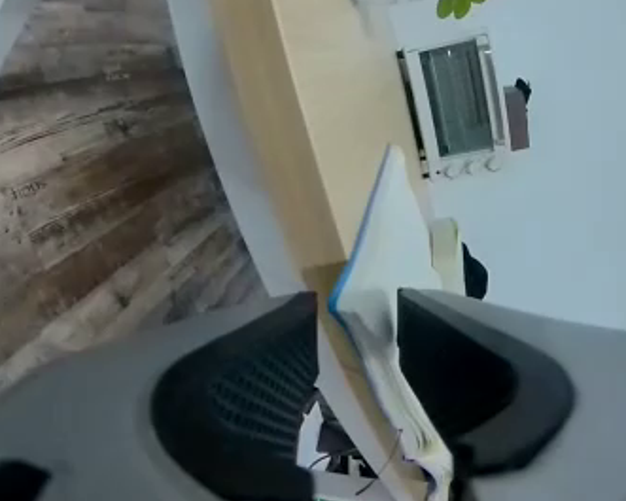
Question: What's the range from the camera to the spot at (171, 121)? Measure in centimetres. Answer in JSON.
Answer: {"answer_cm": 86.4}

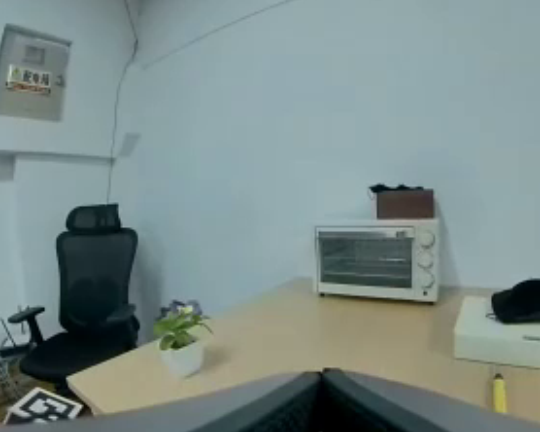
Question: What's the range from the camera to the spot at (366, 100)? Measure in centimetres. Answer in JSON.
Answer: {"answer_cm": 110.8}

